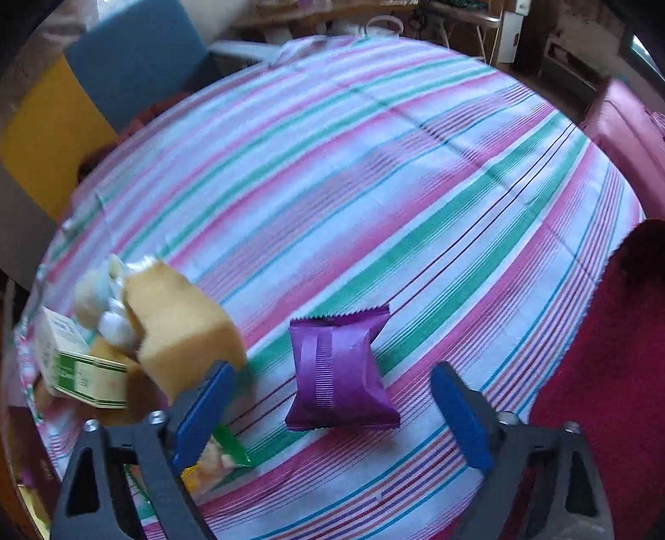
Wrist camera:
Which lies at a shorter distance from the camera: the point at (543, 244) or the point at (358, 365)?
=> The point at (358, 365) is closer to the camera.
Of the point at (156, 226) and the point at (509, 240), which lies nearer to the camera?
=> The point at (509, 240) is nearer.
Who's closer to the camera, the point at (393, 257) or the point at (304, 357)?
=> Looks like the point at (304, 357).
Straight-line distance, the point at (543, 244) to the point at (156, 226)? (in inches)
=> About 14 inches, straight-line.
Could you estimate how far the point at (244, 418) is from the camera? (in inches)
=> Depth: 5 inches.
